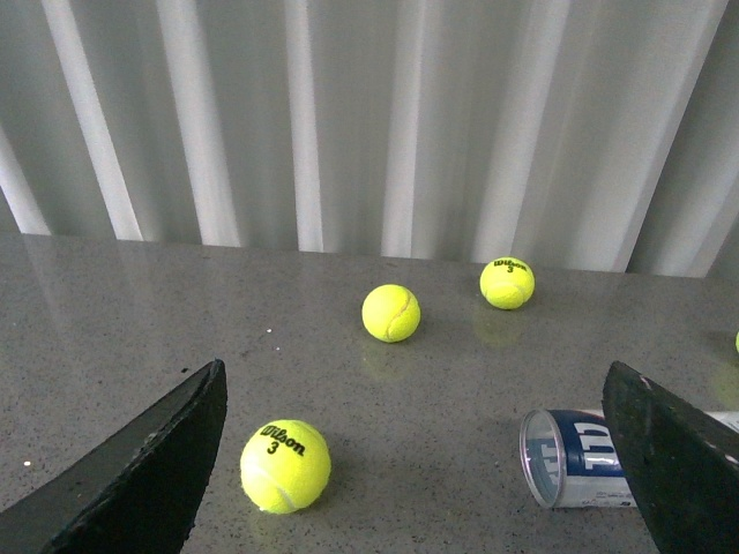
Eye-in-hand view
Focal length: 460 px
the marked ball at 506,279 camera distance: 59 cm
the can at 570,464 camera distance: 32 cm
the yellow ball at 285,461_width: 7 cm
the marked ball at 506,279 aperture needed: 7 cm
